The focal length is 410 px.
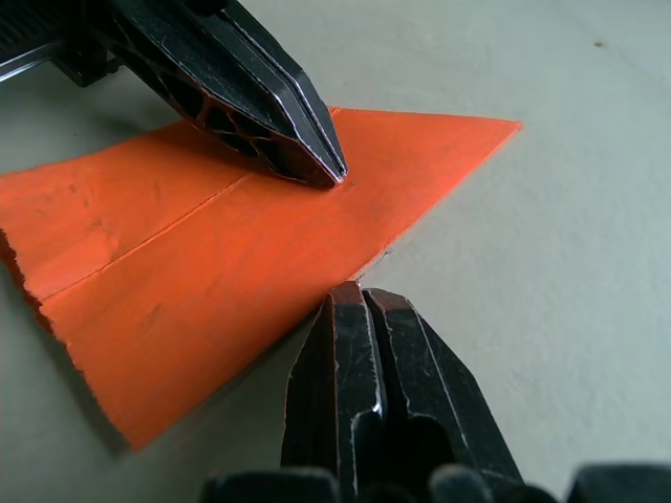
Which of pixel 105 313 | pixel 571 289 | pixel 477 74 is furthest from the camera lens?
pixel 477 74

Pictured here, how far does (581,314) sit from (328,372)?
8.2 cm

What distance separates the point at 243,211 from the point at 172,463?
62mm

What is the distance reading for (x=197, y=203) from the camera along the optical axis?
4.42 inches

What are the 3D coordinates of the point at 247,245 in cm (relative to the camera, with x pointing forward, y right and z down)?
(10.8, -2.3, -0.1)

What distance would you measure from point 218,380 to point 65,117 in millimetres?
97

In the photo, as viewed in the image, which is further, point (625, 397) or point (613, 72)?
point (613, 72)

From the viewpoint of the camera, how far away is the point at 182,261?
10.3 cm

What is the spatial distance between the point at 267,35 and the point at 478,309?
9.1 centimetres

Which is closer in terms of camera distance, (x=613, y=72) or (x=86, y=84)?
(x=86, y=84)

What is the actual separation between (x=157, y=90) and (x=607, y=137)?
149mm

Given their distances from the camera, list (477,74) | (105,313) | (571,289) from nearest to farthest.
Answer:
(105,313), (571,289), (477,74)

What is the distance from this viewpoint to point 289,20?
0.16 metres

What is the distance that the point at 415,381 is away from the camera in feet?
0.21

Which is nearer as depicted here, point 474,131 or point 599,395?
point 599,395

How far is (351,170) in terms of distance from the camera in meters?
0.12

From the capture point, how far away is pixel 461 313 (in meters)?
0.11

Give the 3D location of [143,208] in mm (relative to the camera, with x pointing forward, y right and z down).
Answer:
(109, -51, -11)

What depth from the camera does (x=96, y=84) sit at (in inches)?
5.19

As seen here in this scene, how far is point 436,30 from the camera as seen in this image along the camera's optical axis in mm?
164

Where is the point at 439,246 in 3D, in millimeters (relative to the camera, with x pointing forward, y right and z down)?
(116, 29, -1)

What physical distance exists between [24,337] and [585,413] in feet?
0.43

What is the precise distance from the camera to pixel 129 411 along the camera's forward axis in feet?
0.28
